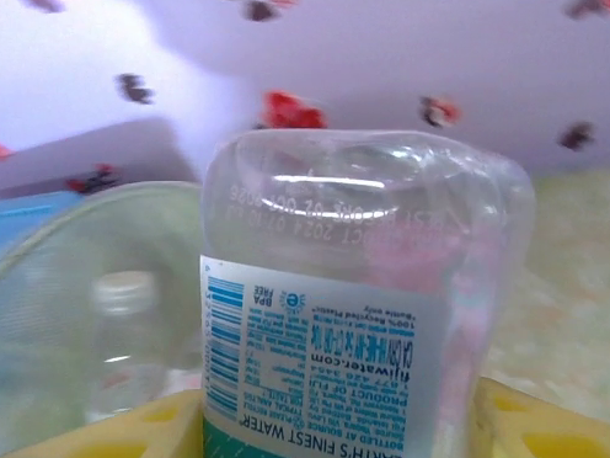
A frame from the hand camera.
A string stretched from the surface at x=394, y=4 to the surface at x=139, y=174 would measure 40 cm.
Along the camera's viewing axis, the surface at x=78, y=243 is 31 cm out.
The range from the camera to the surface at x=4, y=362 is 31 cm.
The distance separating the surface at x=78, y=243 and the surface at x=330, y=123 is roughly 29 cm.
